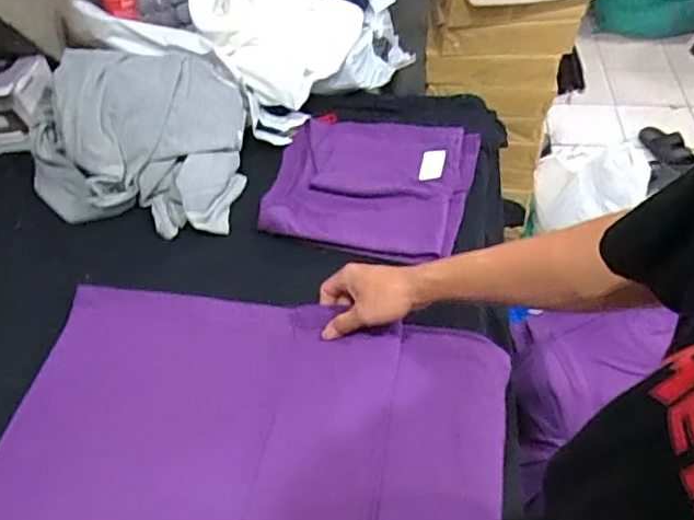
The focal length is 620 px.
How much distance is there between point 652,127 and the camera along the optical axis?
2449 millimetres

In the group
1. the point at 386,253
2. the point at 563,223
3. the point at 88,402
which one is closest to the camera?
the point at 88,402

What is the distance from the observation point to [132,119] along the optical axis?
2.895 ft

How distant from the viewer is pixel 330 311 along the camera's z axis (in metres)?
0.727

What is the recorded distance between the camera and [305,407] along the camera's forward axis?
0.671 metres

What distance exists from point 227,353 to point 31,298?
0.317 meters

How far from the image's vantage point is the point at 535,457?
1.012 metres

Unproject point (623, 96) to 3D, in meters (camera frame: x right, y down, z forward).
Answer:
(1.082, -0.641, 2.487)

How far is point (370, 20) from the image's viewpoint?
1.125 metres

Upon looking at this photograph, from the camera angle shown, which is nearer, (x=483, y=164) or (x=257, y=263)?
(x=257, y=263)

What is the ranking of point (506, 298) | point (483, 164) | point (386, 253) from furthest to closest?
point (483, 164) → point (386, 253) → point (506, 298)

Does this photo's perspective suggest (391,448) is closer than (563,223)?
Yes

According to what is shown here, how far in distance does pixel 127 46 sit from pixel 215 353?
22.98 inches

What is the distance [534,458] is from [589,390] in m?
0.141

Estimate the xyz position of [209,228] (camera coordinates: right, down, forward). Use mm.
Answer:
(-197, -45, 872)

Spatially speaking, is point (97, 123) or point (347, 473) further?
point (97, 123)

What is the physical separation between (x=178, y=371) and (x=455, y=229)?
1.342ft

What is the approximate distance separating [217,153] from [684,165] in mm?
1882

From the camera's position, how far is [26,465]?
615 mm

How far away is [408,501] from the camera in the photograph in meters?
0.603

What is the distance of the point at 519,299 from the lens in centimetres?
59.4

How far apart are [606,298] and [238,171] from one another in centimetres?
57.3

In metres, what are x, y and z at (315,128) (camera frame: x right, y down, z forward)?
(-0.052, -0.216, 1.009)
